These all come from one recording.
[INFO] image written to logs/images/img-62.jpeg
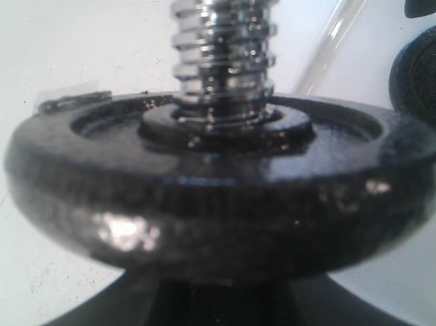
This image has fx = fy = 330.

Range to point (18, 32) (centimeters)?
37.9 cm.

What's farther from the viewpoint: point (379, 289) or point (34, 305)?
Point (34, 305).

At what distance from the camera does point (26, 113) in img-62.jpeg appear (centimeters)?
32.6 cm.

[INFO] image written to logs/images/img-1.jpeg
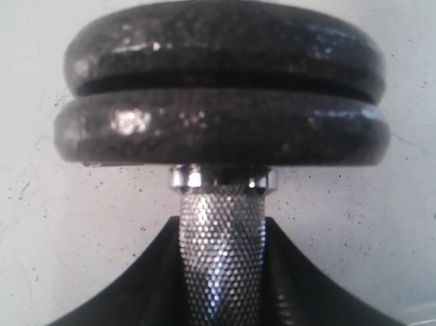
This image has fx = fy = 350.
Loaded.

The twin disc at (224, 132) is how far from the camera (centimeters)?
5.9 cm.

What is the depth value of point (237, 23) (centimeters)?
6.1 cm.

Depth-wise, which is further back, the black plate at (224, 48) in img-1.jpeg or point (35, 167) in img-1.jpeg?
Point (35, 167) in img-1.jpeg.

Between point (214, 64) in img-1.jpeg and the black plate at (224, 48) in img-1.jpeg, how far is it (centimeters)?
0.3 cm.

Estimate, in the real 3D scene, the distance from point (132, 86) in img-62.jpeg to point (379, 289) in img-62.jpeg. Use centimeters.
23.6 cm.

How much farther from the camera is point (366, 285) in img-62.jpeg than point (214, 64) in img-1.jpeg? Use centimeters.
12.7 cm.

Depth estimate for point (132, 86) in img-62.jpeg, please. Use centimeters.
29.4 cm.

